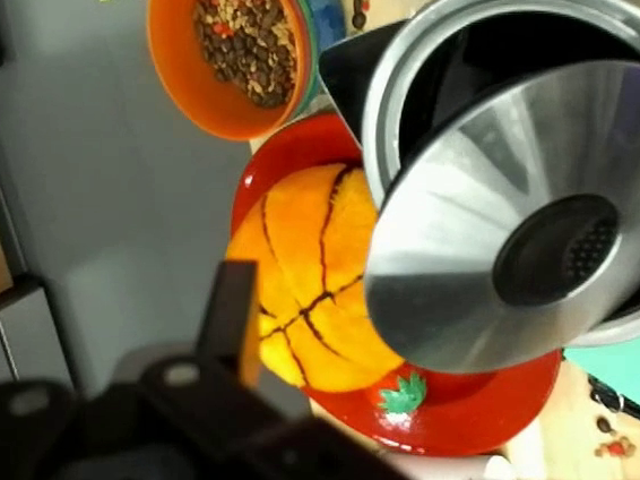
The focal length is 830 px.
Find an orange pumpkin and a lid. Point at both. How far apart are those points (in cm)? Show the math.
Orange pumpkin: at (303, 233), depth ≈ 49.4 cm
Lid: at (539, 211), depth ≈ 20.5 cm
Offset in the image plane ≈ 7.2 cm
Depth offset = 49.4 − 20.5 = 28.9 cm
Distance = √(offset in the image plane² + depth offset²) = √(7.2² + 28.9²) = 29.8 cm
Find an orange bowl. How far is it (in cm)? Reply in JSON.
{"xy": [217, 106], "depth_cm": 54.7}
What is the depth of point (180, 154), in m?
2.171
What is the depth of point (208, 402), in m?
0.107
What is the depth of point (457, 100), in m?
0.265
